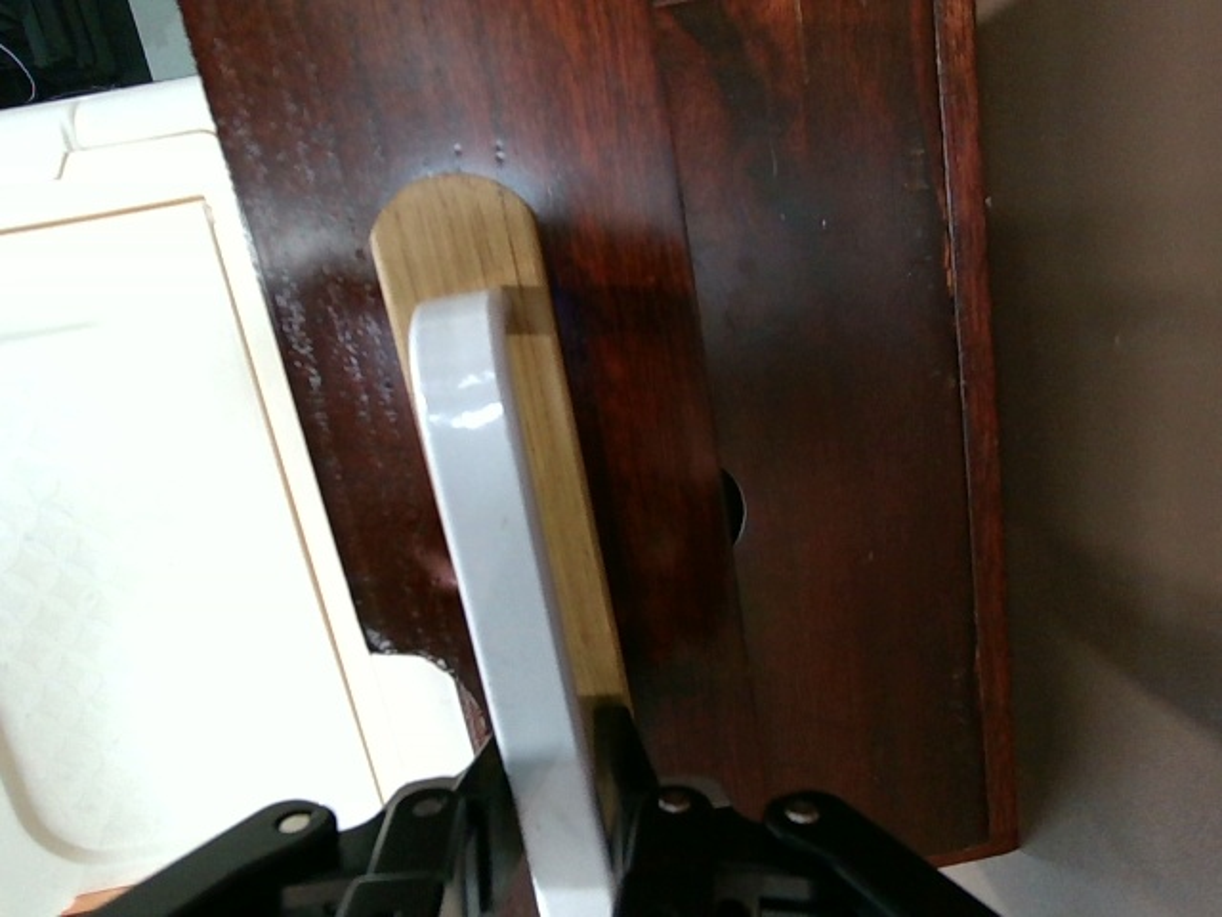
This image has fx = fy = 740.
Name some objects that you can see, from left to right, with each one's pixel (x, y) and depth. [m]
- white panel: [170, 673]; 0.275 m
- dark wooden cabinet: [762, 222]; 0.237 m

